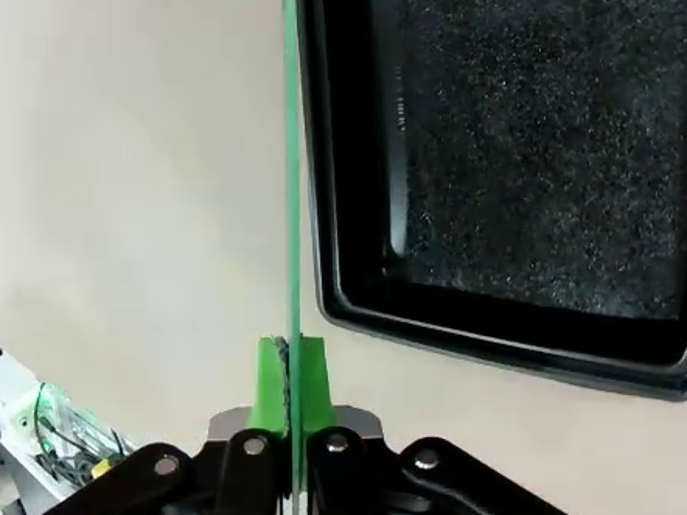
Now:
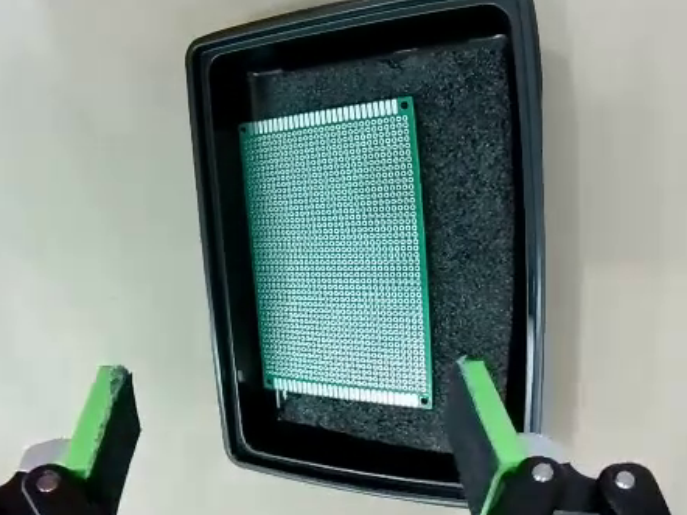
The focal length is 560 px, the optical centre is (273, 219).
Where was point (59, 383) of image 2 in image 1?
[132, 236]
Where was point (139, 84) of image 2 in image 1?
out of view
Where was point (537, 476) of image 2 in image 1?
on the gripper
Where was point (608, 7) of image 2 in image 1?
out of view
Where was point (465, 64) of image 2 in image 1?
out of view
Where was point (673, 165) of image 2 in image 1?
out of view
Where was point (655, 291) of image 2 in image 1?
out of view
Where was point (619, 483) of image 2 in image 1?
on the gripper
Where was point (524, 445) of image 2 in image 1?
on the gripper
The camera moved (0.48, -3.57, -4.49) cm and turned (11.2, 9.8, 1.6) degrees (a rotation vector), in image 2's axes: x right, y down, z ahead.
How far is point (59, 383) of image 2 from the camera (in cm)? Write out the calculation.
Same point in image 1: (132, 236)
Lens distortion: too large to triangulate
Estimated depth ~ 35.8 cm
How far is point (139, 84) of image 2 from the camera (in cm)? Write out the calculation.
Same point in image 1: out of view, so can't triangulate
Estimated depth ~ 28.9 cm
